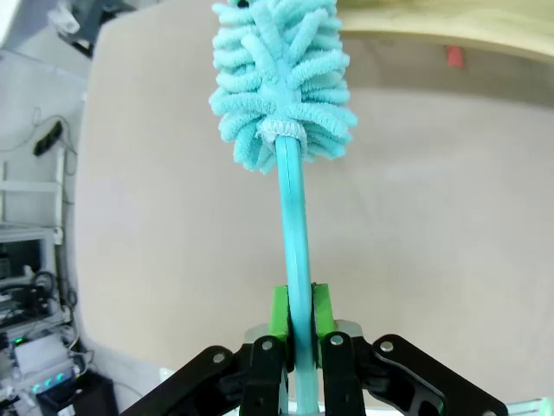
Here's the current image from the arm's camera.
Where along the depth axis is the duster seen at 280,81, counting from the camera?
13.1 cm.
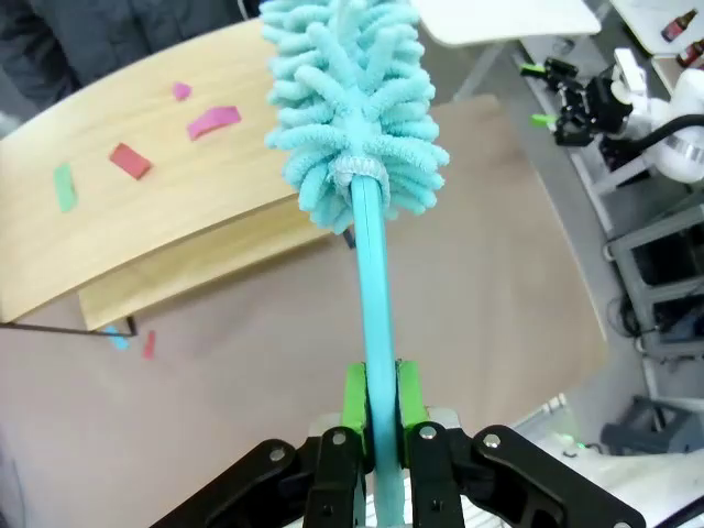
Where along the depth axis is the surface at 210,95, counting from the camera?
32.1 cm.
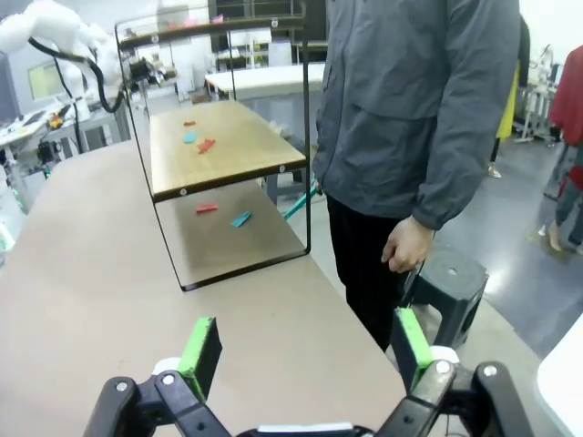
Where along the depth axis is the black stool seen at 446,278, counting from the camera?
106.1 cm.
